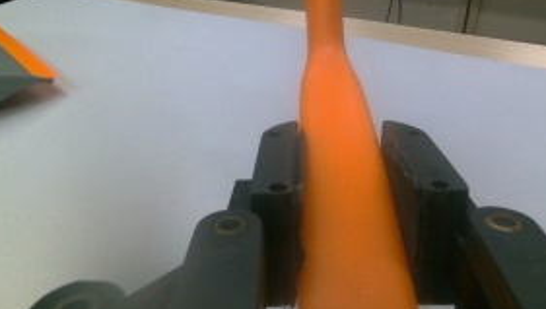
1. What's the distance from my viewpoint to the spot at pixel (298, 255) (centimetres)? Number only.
8.2
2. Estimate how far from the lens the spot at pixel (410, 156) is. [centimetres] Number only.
8.6
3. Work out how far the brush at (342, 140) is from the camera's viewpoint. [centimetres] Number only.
10.7
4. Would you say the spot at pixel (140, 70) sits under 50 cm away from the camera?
Yes
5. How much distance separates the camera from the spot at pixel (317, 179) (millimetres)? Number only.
96
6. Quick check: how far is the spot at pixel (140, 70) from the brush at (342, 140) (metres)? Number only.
0.304
